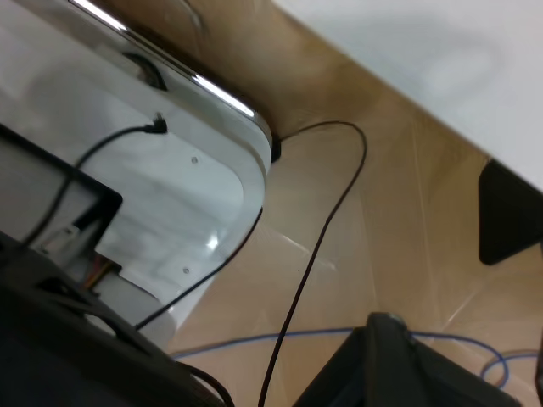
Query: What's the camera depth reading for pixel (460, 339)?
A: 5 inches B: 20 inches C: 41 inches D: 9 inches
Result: B
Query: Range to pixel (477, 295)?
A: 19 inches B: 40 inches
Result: A
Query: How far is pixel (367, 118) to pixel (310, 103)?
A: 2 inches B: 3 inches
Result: A
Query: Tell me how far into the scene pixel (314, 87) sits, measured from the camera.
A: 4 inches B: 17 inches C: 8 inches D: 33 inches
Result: B
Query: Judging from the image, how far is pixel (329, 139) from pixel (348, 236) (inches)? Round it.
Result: 4 inches
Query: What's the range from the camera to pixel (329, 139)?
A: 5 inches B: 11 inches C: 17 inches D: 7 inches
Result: C
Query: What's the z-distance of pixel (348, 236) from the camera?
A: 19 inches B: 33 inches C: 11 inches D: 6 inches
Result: A
